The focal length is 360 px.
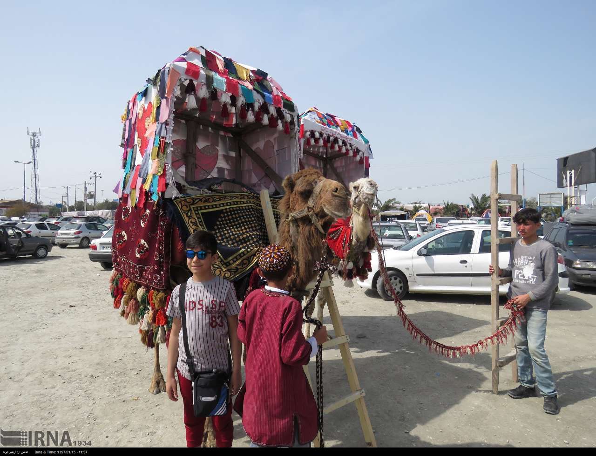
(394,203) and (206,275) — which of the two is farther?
(394,203)

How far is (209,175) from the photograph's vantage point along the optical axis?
5.38 metres

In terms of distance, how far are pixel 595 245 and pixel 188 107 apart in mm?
11568

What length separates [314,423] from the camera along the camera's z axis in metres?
2.15

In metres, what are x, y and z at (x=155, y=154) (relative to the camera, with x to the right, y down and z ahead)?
(-1.35, -0.69, 3.38)

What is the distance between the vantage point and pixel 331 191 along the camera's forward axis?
3123 mm

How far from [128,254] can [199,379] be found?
2.31 metres

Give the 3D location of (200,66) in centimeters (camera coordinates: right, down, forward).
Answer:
(-94, -156, 344)

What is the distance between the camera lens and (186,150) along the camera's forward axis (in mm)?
5082

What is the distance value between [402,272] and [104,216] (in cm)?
658

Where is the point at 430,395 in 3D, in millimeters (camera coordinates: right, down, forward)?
(1520, 1918, 4082)

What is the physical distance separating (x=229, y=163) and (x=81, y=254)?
54.4 feet

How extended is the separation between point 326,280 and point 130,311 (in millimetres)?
2398

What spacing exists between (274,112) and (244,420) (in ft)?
10.1

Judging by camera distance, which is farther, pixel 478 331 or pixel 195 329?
pixel 478 331

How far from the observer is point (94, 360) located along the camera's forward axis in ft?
17.0

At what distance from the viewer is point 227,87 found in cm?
355

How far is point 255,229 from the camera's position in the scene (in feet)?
12.8

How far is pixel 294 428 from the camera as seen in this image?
82.6 inches

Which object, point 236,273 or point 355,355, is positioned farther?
point 355,355

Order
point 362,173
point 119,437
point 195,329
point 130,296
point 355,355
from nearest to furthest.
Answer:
1. point 195,329
2. point 119,437
3. point 130,296
4. point 355,355
5. point 362,173

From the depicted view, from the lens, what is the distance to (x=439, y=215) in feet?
186

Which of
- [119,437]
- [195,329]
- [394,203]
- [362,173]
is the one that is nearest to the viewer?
[195,329]
